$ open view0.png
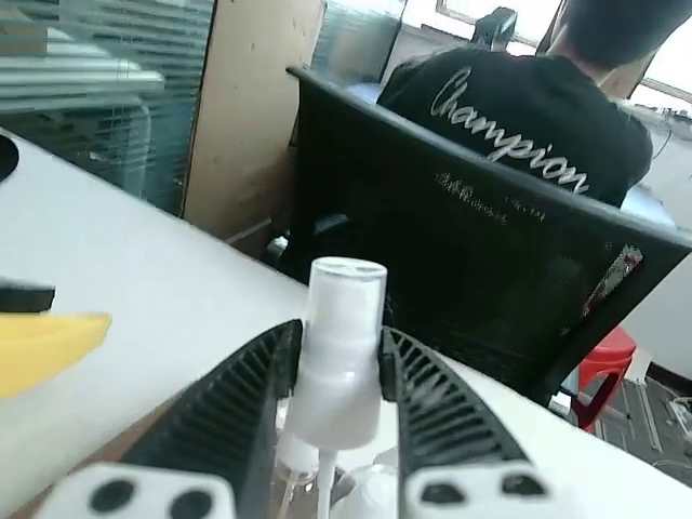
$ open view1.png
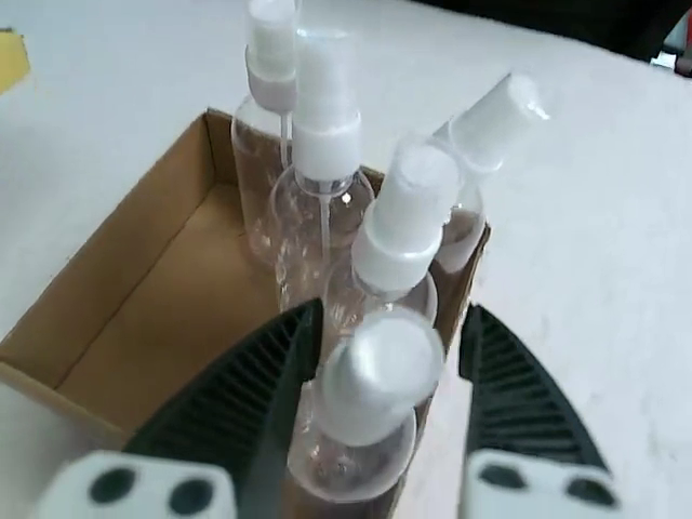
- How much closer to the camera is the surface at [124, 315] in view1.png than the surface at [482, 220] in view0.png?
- 0.281 meters.
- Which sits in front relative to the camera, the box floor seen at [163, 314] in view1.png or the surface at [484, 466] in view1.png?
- The surface at [484, 466] in view1.png.
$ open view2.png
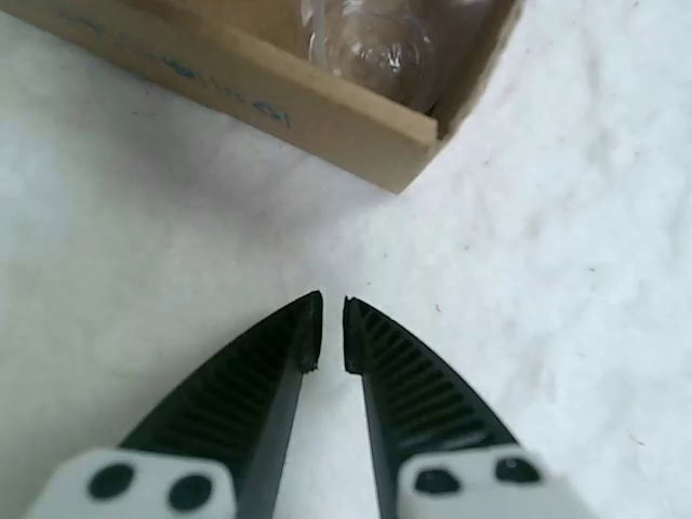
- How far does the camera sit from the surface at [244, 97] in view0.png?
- 1.087 meters.
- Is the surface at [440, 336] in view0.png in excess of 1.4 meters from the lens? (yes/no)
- No.
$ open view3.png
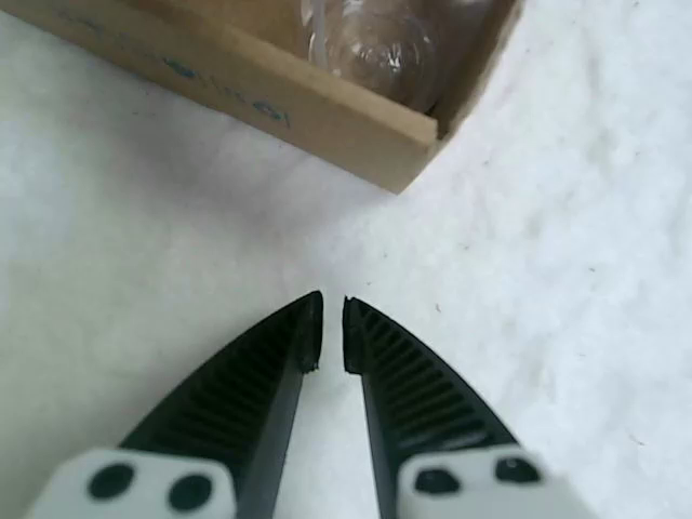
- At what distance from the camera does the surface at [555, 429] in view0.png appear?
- 0.462 meters.
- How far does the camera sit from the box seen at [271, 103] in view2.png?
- 0.110 meters.
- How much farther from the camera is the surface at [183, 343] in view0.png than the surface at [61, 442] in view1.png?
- 0.202 meters.
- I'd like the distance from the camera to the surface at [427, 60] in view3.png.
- 0.142 meters.
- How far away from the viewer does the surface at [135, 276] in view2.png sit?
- 0.139 meters.
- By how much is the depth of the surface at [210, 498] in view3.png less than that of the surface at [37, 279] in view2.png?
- 0.069 meters.
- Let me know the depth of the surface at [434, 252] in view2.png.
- 0.140 meters.
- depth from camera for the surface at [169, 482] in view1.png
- 0.073 meters.
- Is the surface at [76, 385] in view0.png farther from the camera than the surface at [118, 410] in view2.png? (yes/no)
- Yes.
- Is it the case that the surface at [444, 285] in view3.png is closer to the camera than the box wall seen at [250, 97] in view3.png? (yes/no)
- No.
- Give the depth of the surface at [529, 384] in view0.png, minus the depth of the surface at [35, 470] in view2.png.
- 0.466 meters.
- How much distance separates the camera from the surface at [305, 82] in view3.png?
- 0.090 meters.
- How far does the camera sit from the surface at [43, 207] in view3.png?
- 0.142 meters.
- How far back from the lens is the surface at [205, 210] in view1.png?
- 0.293 meters.
